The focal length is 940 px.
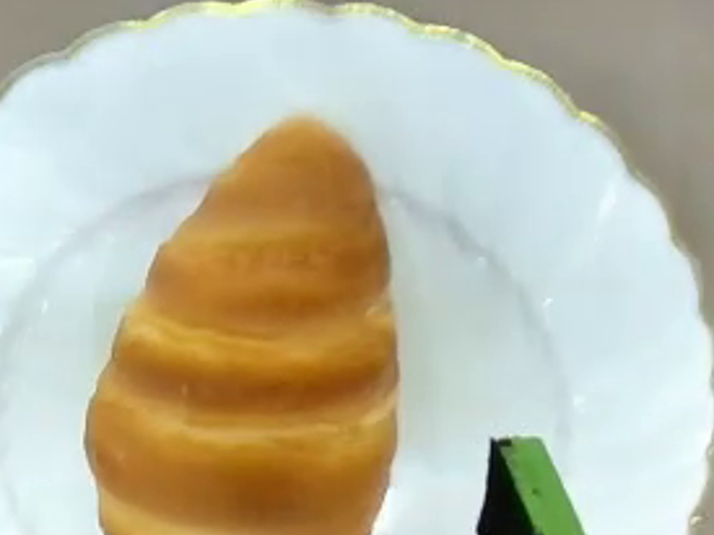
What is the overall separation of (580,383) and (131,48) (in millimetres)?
130

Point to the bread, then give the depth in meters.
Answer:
(250,377), 0.187 meters

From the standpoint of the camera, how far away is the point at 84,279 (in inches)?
8.41

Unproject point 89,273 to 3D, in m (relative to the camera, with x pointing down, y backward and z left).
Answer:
(0.002, -0.213, 0.062)

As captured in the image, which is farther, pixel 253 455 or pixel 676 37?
pixel 676 37

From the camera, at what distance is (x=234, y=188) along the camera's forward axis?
189mm

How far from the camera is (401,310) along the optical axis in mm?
220

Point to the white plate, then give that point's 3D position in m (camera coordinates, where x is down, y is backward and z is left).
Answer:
(528, 235), at (-0.007, -0.211, -0.039)

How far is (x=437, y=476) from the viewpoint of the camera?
0.770 ft

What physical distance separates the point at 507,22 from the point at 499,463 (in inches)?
4.41

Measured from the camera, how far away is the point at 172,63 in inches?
7.69

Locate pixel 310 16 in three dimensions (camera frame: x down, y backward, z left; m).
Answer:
(-0.053, -0.193, 0.009)

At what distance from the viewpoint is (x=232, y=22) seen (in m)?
0.193

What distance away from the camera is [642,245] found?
0.210 meters

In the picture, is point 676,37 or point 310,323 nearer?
point 310,323

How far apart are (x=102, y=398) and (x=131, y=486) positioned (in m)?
0.021

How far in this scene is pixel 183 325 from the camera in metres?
0.192

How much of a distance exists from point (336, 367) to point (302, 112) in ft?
0.181

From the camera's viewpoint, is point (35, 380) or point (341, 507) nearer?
point (341, 507)
